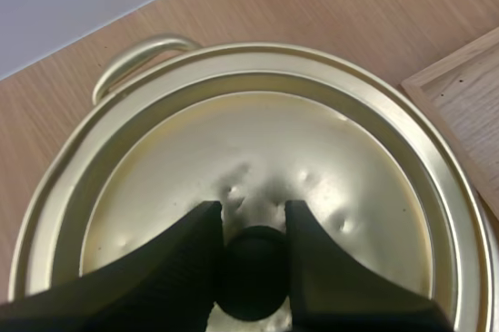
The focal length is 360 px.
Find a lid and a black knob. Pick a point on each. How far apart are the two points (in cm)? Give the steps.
Lid: pixel (266, 137), depth ≈ 14.3 cm
Black knob: pixel (254, 275), depth ≈ 11.2 cm
Gap across the image ≈ 4.3 cm
Depth gap = 14.3 − 11.2 = 3.1 cm
Distance = √(gap across the image² + depth gap²) = √(4.3² + 3.1²) = 5.3 cm
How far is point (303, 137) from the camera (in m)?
0.14
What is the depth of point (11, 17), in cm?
20.6
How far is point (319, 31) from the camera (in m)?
0.24
